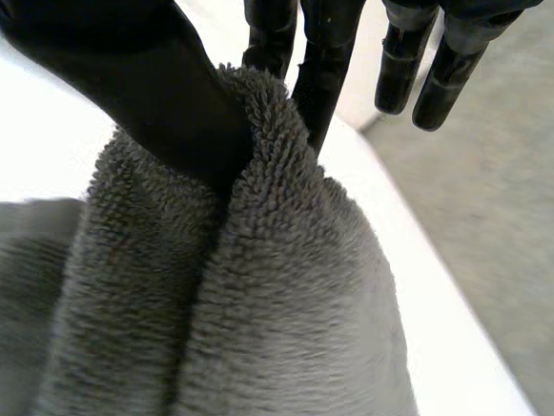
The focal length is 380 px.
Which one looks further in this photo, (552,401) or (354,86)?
(354,86)

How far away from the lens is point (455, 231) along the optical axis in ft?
2.396

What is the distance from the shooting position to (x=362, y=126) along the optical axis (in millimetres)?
947

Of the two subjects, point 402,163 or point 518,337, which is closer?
point 518,337

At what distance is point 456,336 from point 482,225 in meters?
0.260

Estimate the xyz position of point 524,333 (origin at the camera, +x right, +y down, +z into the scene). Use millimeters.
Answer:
(405, 205, 602)

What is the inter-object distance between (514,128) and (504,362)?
42.5cm

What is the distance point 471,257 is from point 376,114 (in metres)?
0.419

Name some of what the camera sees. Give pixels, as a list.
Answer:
- towel (283,321)

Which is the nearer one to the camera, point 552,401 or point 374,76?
point 552,401

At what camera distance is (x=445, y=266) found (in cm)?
72.1

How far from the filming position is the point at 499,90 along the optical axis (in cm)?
74.8

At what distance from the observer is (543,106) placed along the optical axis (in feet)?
2.230

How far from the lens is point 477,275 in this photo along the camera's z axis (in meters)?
0.679

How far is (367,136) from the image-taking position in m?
0.954

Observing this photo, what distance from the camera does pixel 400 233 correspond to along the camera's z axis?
0.652 metres

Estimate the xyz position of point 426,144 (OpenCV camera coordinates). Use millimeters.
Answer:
(332, -141, 831)

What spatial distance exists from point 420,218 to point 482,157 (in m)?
0.170
